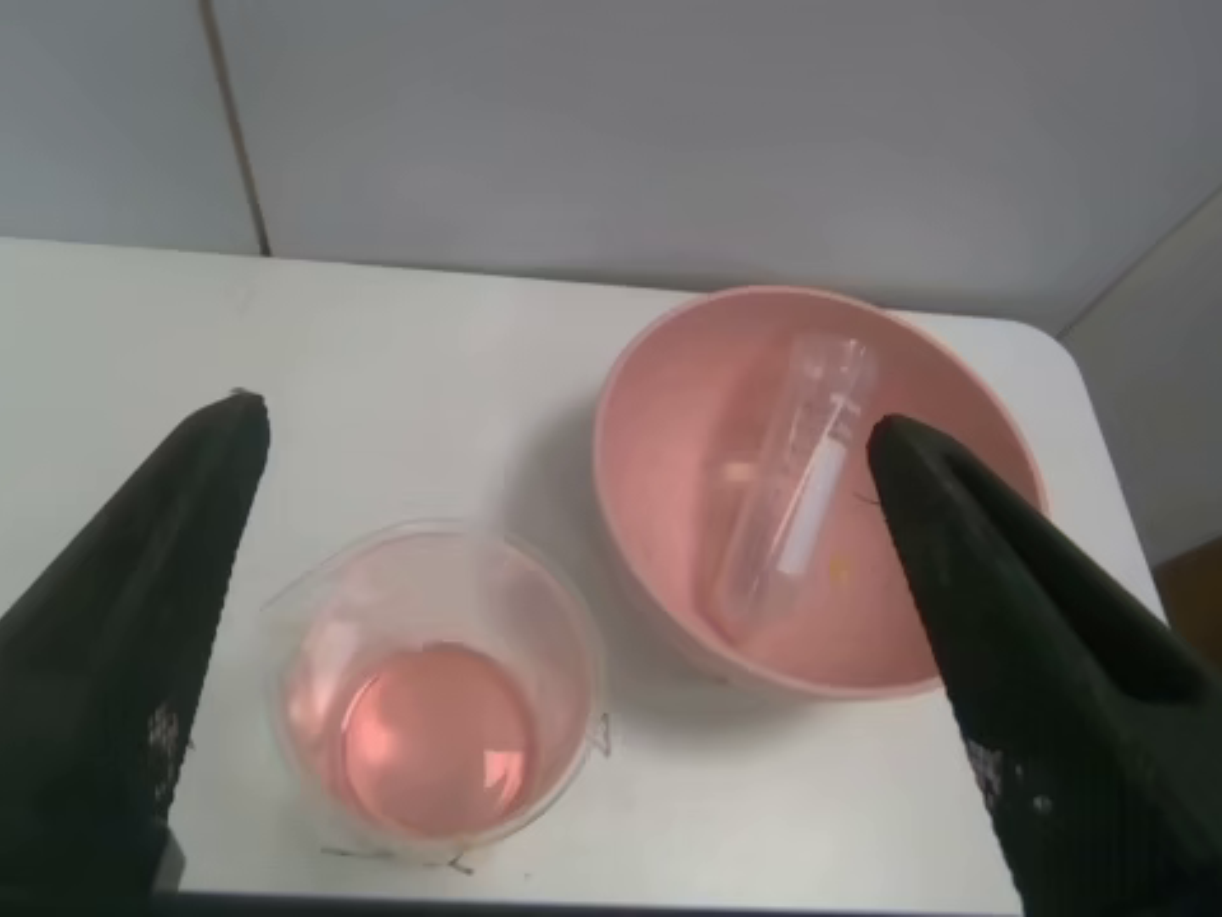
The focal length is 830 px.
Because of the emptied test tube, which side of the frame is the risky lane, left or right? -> right
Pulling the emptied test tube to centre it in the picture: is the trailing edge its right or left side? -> right
